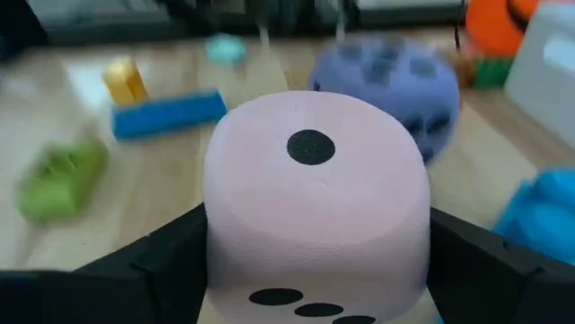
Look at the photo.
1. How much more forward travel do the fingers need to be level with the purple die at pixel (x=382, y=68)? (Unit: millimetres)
Roughly 78 millimetres.
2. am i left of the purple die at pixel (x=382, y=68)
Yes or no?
Yes
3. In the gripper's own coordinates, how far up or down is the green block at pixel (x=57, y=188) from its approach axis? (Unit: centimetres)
Go 2.4 centimetres down.
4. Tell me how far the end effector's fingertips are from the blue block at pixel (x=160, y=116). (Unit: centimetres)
My estimate: 20.0 centimetres.
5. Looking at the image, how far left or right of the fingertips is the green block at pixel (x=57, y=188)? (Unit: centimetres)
15.8 centimetres to the left, more or less.
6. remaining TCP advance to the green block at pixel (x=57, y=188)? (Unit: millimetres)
Roughly 72 millimetres.
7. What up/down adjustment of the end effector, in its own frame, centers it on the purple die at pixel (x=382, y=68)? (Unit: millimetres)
Move the gripper 48 millimetres up.
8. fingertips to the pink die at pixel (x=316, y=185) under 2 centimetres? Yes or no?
No
